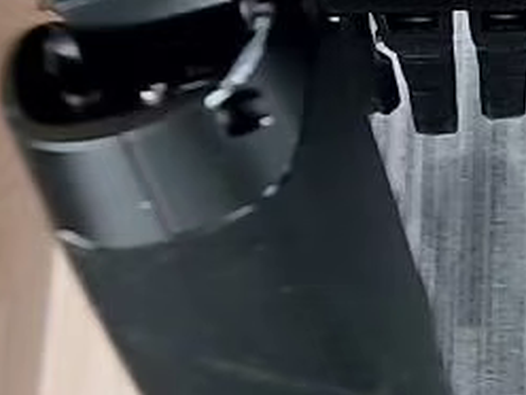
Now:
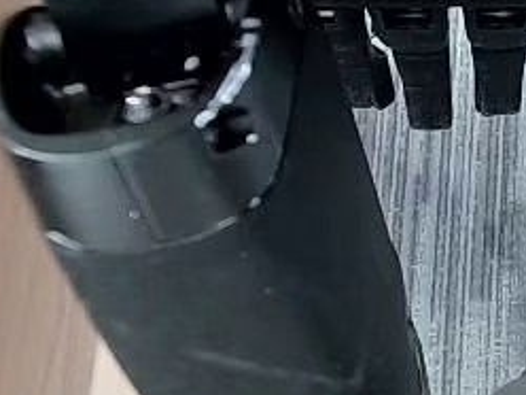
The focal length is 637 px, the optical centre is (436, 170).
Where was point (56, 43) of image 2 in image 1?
on the gripper
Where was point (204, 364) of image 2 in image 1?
on the gripper
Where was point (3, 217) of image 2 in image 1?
out of view
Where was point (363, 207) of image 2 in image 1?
on the gripper
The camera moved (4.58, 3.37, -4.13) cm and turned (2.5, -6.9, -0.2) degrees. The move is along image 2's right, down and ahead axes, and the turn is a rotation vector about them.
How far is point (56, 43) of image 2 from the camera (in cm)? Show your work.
In image 1: it moves with the camera, so can't triangulate
Estimated depth ~ 5.4 cm
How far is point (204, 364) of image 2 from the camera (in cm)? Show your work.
In image 1: it moves with the camera, so can't triangulate
Estimated depth ~ 6.6 cm
